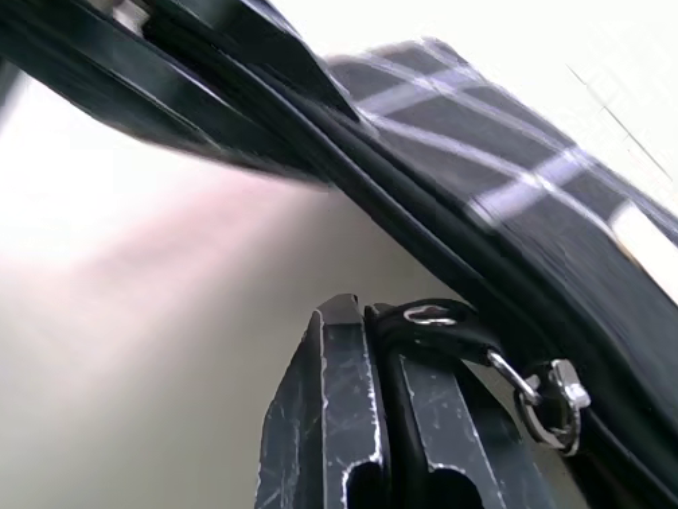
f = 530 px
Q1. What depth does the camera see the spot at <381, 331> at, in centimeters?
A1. 7.6 centimeters

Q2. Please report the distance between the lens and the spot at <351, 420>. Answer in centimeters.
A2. 6.1 centimeters

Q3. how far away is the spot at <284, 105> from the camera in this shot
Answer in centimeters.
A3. 8.1 centimeters

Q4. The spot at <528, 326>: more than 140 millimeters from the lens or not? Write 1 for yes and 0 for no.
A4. 0

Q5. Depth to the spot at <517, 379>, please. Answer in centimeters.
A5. 7.0 centimeters

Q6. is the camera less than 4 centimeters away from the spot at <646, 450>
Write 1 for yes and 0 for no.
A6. 0

